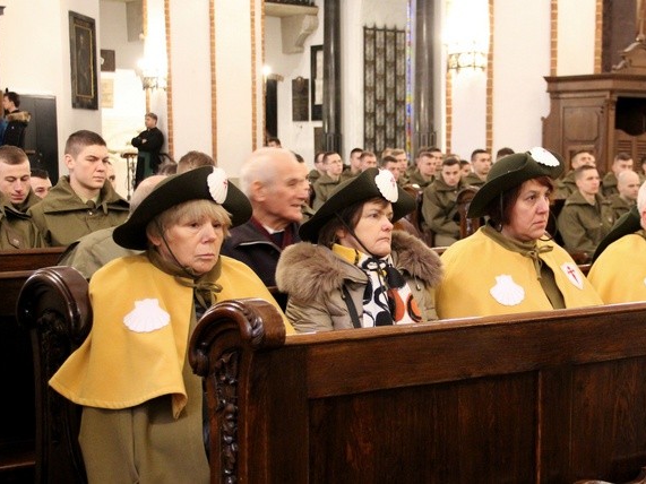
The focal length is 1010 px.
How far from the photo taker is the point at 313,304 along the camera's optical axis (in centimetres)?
337

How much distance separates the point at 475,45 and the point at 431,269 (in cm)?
1120

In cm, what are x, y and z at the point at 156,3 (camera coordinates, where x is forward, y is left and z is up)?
(1686, 277, 397)

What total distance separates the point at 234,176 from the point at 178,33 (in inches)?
100

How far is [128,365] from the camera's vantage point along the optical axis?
2.90 m

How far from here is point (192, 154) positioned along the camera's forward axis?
238 inches

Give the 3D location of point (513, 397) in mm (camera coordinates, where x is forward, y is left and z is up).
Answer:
(2715, -513, -420)

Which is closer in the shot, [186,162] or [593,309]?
[593,309]

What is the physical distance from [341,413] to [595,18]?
1329 centimetres

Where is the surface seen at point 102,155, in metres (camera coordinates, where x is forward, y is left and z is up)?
(6.04, 1.32, 0.52)

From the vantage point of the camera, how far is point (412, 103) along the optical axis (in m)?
18.7

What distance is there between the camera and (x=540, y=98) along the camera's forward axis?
14.5 meters

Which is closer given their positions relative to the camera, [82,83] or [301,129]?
[82,83]

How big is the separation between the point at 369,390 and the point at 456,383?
0.29m

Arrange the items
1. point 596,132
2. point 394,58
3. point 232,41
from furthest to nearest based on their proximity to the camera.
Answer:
point 394,58 → point 232,41 → point 596,132

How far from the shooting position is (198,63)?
1663 cm

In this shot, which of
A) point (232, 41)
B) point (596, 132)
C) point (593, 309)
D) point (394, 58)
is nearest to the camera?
point (593, 309)

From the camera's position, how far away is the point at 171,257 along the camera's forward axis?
10.3 ft

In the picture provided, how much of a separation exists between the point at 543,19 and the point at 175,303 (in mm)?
12246

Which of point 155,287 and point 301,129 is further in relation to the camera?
point 301,129

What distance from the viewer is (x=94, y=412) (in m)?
2.91

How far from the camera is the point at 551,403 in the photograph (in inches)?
109

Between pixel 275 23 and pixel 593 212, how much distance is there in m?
16.2
